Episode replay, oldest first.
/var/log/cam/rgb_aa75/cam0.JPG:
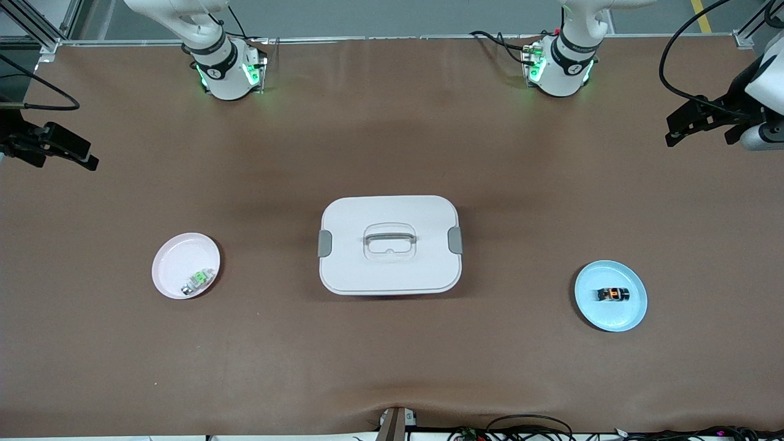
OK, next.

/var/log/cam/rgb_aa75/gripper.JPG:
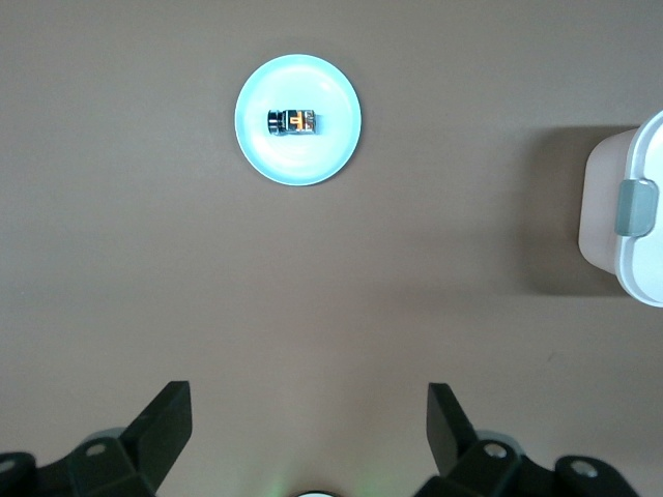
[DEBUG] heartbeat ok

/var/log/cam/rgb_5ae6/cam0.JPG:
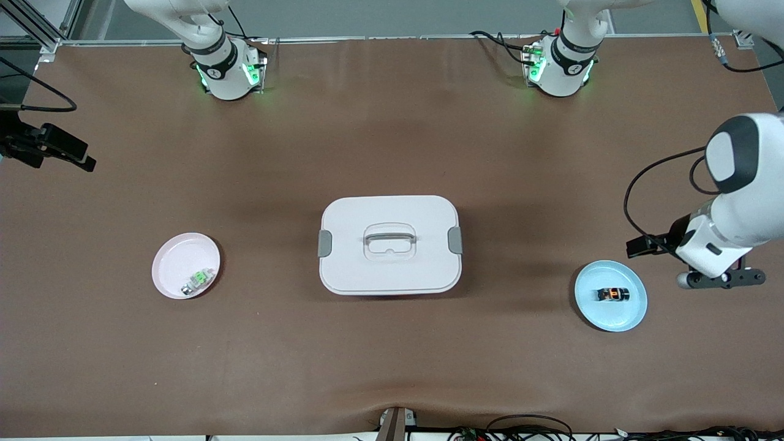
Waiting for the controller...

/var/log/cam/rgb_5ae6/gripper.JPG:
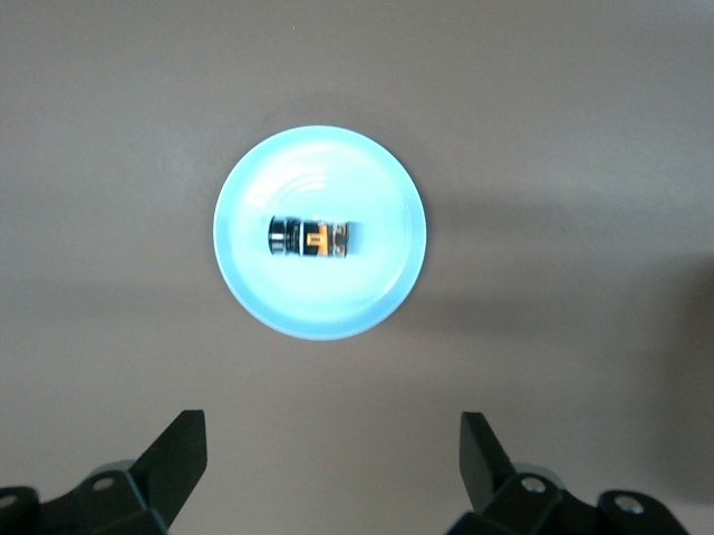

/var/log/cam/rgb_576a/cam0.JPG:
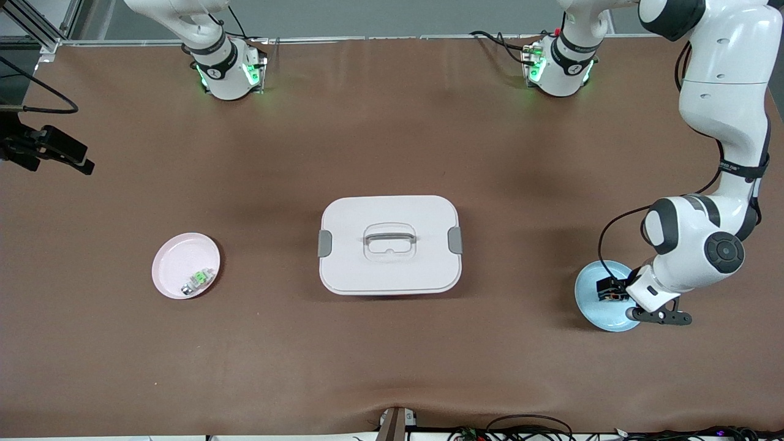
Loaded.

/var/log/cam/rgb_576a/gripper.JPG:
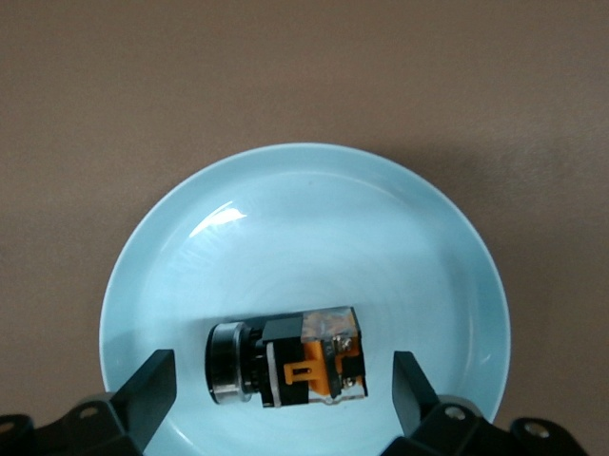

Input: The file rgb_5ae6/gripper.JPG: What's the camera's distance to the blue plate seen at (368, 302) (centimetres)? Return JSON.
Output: {"value_cm": 39.7}
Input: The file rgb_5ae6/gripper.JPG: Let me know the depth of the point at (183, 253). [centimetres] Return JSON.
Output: {"value_cm": 40.0}
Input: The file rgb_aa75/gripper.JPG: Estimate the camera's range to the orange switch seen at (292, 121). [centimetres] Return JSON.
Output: {"value_cm": 56.9}
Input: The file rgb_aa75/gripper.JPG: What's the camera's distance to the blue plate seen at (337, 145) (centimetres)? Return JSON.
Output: {"value_cm": 60.0}
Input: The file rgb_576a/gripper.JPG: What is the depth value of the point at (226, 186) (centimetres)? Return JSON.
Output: {"value_cm": 16.7}
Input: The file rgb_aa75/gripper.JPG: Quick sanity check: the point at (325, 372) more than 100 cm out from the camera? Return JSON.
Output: {"value": false}
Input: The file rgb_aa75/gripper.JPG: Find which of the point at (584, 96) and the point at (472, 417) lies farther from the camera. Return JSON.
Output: {"value": "point at (472, 417)"}
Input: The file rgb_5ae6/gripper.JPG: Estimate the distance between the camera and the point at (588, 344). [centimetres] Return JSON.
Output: {"value_cm": 40.9}
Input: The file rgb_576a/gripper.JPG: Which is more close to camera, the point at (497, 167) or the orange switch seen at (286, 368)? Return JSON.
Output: {"value": "orange switch seen at (286, 368)"}
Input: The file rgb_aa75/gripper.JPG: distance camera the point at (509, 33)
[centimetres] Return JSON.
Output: {"value_cm": 57.1}
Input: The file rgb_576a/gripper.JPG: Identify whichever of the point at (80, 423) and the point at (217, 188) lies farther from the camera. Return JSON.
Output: {"value": "point at (217, 188)"}
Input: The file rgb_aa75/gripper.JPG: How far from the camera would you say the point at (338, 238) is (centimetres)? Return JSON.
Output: {"value_cm": 63.2}
